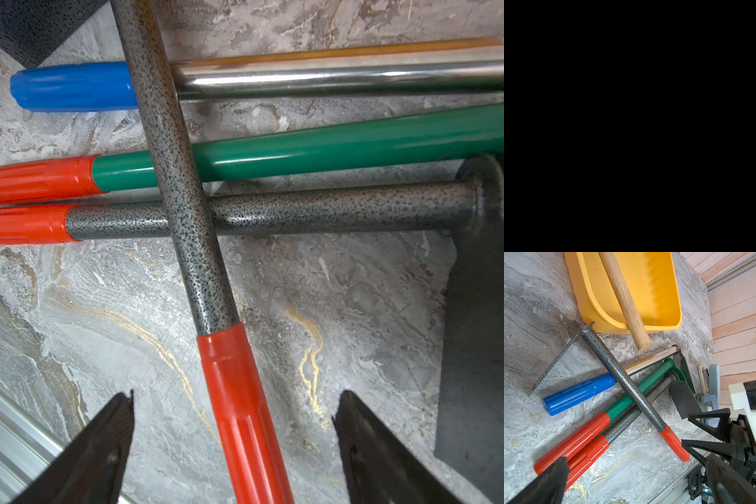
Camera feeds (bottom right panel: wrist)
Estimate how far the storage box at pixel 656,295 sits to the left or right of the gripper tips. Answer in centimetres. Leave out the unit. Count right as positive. 5.2
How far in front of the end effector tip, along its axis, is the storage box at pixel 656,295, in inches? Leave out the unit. 14.1
